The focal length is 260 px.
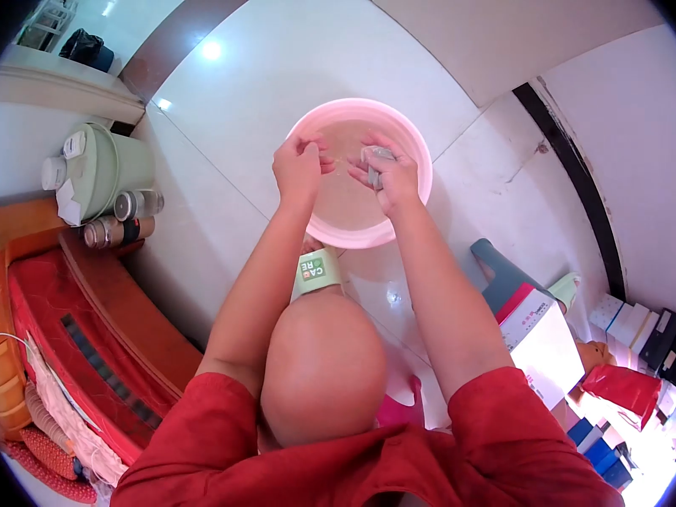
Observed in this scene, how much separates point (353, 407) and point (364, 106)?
494 millimetres

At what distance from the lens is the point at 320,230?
567 mm

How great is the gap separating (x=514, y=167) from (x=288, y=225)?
0.69 meters

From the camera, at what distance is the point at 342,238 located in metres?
0.56

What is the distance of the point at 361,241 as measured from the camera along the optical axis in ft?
1.85

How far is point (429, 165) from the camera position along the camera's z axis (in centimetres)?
51.0

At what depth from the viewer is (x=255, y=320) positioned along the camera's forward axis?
0.28 meters

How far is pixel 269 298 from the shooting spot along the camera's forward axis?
28.9cm

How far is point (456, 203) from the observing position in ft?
2.07

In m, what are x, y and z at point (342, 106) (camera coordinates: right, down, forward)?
(0.007, -0.290, 0.456)

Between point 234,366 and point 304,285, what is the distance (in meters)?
0.34

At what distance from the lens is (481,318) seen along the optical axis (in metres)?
0.24

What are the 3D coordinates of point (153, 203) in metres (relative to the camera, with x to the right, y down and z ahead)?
(-0.552, -0.149, 0.623)

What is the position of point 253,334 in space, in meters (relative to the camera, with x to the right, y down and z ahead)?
(-0.095, 0.090, 0.270)

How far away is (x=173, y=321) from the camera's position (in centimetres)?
76.5

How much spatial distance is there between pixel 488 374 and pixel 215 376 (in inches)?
10.56

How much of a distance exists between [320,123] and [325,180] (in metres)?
0.14
